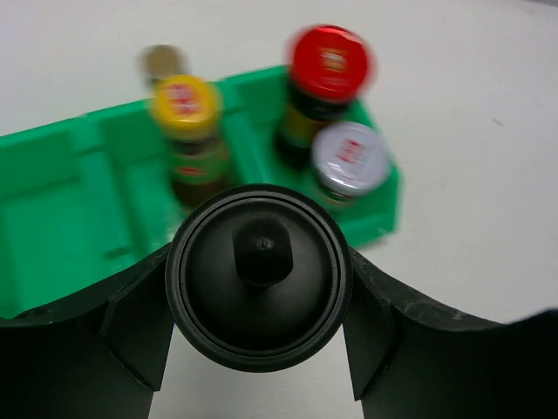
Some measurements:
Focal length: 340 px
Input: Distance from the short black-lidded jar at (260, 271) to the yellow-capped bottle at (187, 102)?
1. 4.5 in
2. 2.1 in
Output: 1
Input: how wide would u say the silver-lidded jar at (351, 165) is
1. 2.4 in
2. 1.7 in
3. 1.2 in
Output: 1
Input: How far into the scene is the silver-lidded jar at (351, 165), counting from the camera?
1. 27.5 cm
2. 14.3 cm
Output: 1
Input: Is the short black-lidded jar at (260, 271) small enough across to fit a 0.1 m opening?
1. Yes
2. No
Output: 1
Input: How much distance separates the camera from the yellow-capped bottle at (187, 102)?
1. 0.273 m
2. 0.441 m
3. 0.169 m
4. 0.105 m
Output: 3
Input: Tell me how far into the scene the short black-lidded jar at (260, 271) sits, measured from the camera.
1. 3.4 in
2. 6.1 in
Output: 1
